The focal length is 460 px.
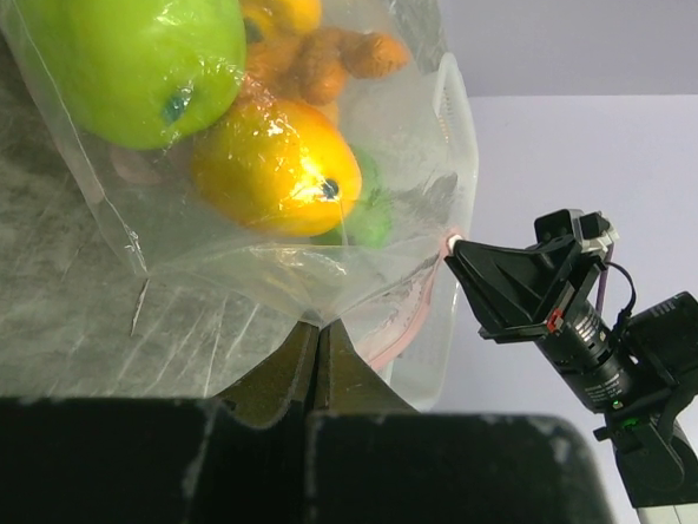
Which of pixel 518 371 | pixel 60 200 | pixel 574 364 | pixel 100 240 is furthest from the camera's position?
pixel 518 371

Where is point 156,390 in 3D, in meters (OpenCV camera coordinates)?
(-0.121, 0.081, 0.287)

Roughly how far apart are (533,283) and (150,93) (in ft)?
1.011

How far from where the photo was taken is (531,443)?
32 mm

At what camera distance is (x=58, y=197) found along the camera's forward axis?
0.704ft

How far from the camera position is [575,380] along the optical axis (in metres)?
0.380

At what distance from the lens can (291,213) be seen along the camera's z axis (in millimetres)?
166

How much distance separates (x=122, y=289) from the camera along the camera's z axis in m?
0.253

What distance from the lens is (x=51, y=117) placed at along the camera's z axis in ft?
0.611

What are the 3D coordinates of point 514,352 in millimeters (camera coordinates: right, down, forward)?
(284, 155, 790)

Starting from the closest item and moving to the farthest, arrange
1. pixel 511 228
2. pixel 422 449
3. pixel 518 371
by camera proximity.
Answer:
pixel 422 449 → pixel 518 371 → pixel 511 228

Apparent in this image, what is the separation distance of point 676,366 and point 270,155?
13.85 inches

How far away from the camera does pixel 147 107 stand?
15.0 centimetres

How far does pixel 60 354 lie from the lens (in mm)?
225

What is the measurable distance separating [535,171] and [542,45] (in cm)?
21.4

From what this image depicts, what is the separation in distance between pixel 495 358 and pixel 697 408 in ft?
0.944

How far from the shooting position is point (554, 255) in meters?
0.376

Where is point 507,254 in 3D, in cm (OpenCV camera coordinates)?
(12.4, -0.6, 36.2)

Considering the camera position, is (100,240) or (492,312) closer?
(100,240)

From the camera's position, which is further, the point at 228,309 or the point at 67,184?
the point at 228,309

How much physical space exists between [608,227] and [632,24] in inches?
17.96

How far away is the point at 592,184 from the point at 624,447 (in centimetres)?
56.3

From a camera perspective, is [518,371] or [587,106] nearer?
[518,371]
